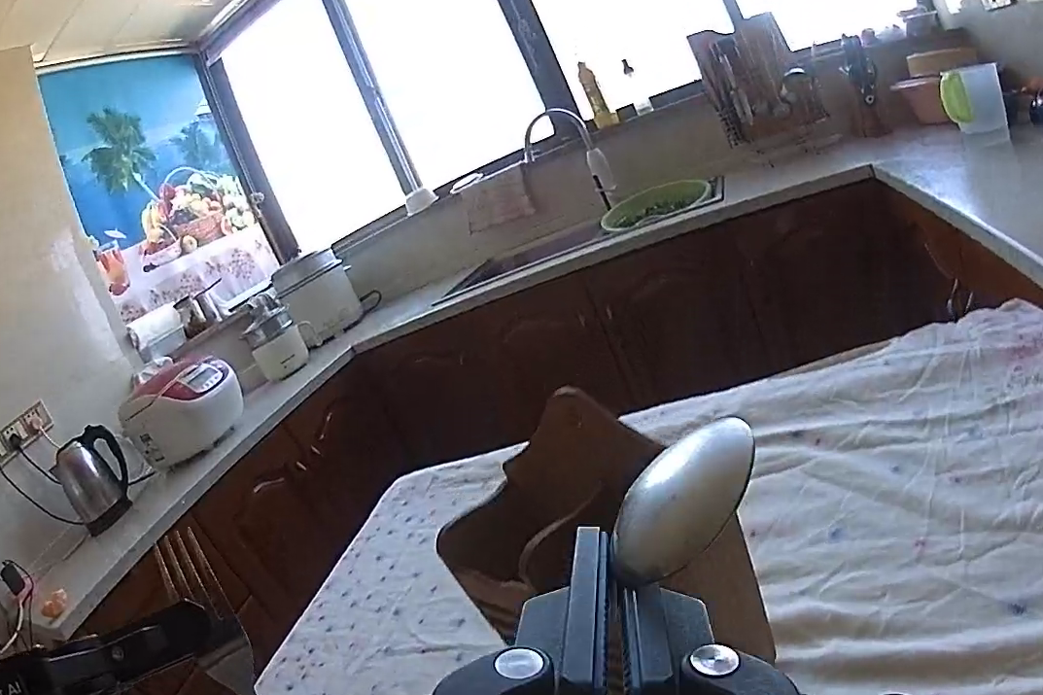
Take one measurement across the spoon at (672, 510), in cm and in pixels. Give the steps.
True span ≈ 3.8 cm
Edge pixels: (615, 573), (749, 428)
Span in pixels = sqrt((749 - 615)^2 + (573 - 428)^2) = 197 px
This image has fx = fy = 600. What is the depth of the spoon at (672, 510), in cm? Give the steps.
Depth = focal length * true span / span in pixels = 600 * 3.8 / 197 = 11.6 cm
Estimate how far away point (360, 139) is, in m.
2.01
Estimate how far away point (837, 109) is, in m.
1.40
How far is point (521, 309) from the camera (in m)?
1.42
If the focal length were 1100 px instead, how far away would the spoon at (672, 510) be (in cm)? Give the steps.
Depth = focal length * true span / span in pixels = 1100 * 3.8 / 197 = 21.2 cm
